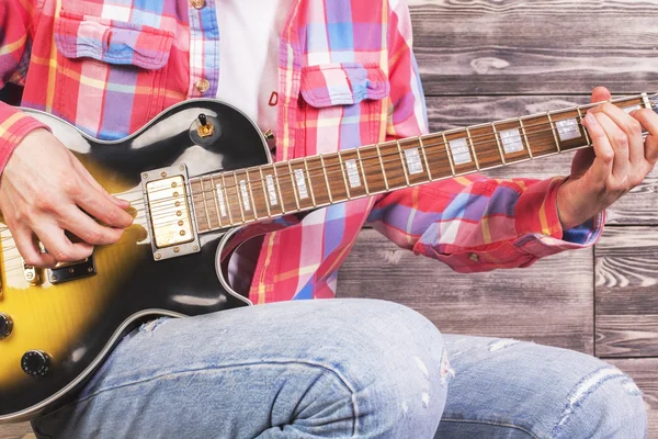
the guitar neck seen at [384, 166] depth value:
43.7in.
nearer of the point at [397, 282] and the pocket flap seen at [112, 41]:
The pocket flap seen at [112, 41].
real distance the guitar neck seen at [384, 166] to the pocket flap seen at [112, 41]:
12.5in.
